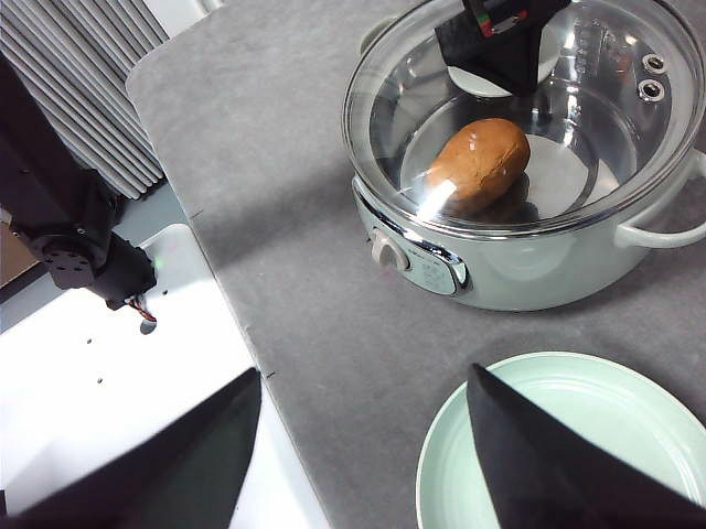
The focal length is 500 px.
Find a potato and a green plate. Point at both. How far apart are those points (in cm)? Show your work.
Potato: pixel (483, 157), depth ≈ 37.5 cm
Green plate: pixel (599, 397), depth ≈ 36.4 cm
Difference in the image plane ≈ 19.5 cm
Depth difference = 37.5 - 36.4 = 1.1 cm
Total distance = √(difference in the image plane² + depth difference²) = √(19.5² + 1.1²) = 19.5 cm
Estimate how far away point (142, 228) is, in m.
1.70
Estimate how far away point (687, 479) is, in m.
0.33
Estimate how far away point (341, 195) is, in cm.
52.7
